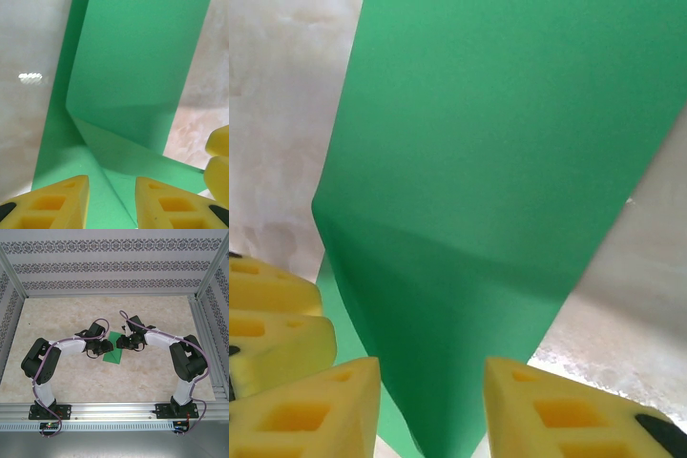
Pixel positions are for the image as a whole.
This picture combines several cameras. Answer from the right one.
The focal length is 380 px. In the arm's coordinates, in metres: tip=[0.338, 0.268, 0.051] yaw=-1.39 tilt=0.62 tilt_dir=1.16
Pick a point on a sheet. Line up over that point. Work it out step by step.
Sheet: at (507, 143)
Where the gripper would land: (492, 324)
Offset right in the image ≈ 0.005 m
Offset up in the image ≈ 0.060 m
Image right, in the arm's axes = (cos(yaw), sin(yaw)) = (cos(-1.39), sin(-1.39)) = (0.180, -0.984)
Image up, in the arm's axes = (-sin(yaw), cos(yaw)) = (0.984, 0.180)
Move = offset right × image right + offset up × image up = 0.005 × (0.180, -0.984) + 0.060 × (0.984, 0.180) = (0.060, 0.006) m
New position = tip + move = (0.338, 0.268) + (0.060, 0.006) = (0.398, 0.274) m
Distance to move = √(0.060² + 0.006²) = 0.060 m
Already lined up (within 0.02 m)? 0.060 ≥ 0.02, so no
